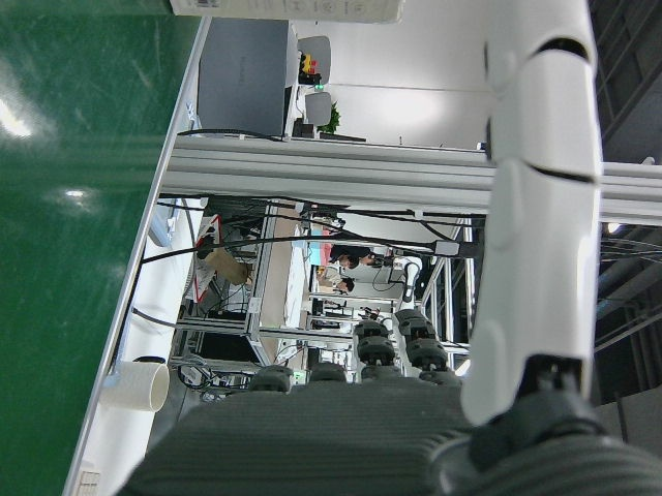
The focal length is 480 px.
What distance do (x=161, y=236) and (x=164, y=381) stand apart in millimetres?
280

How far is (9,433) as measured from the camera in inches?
8.03

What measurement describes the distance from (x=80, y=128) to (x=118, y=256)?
0.084 metres

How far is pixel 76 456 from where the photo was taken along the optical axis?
0.858 feet

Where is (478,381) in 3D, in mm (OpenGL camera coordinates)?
(26, -23, -84)

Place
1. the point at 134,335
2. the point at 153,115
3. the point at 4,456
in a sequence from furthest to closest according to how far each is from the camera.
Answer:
the point at 134,335, the point at 153,115, the point at 4,456

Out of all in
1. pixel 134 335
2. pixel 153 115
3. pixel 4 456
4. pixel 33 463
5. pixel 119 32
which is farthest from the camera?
pixel 134 335

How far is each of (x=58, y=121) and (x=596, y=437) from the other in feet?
0.800

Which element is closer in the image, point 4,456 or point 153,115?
point 4,456

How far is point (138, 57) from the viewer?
0.301 metres

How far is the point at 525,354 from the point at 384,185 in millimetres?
436

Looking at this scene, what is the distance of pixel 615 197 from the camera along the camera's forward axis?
0.503 meters

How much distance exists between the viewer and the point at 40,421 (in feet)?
0.738

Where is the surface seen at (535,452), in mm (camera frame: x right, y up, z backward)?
(29, -29, -69)

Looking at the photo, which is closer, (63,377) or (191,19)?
(63,377)

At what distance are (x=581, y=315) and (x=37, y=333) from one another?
22.6 centimetres

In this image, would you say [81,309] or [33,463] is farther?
[81,309]

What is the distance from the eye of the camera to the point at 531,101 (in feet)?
0.284

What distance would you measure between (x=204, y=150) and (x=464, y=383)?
48.4 cm

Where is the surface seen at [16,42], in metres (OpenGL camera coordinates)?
(-0.128, 0.085, -0.193)

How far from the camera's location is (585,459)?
0.216 ft

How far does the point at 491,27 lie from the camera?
100 millimetres

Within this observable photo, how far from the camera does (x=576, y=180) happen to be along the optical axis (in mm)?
81
